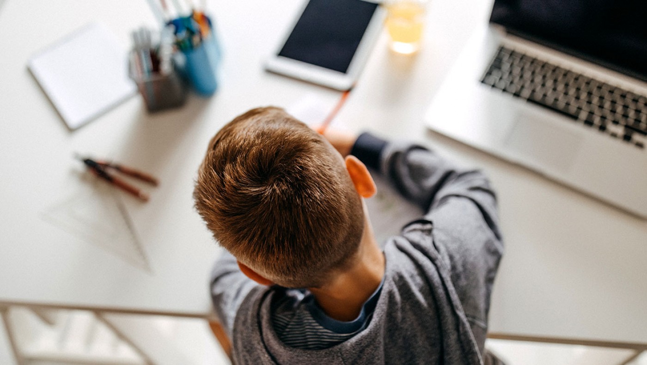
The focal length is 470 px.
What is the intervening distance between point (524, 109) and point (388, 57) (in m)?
0.30

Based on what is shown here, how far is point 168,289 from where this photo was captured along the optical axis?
0.80 metres

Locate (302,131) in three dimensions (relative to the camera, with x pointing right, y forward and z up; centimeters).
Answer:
(-3, 58, 6)

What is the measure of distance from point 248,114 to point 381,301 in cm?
31

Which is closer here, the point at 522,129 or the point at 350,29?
the point at 522,129

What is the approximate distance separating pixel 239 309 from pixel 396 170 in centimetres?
37

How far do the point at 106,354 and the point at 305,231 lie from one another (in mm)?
1088

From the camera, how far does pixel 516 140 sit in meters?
0.87

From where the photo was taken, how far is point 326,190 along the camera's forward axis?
551mm

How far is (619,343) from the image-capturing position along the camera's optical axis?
703 millimetres

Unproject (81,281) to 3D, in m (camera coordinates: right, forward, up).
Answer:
(-0.42, 0.81, -0.17)

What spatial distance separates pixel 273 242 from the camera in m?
0.55

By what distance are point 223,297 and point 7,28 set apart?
912mm

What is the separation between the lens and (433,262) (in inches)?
26.1

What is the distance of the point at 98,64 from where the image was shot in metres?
1.05

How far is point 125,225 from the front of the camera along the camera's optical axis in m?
0.86

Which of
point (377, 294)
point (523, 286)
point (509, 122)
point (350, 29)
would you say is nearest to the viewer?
point (377, 294)

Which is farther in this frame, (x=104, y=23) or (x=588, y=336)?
(x=104, y=23)

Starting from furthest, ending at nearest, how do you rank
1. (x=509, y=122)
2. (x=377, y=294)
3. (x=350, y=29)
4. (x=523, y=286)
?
(x=350, y=29) > (x=509, y=122) > (x=523, y=286) > (x=377, y=294)

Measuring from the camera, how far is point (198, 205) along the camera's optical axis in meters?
0.60

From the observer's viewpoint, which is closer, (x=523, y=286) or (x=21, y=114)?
(x=523, y=286)

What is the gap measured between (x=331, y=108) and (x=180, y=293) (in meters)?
0.46

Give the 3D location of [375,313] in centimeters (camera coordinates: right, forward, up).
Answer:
(7, 60, -17)
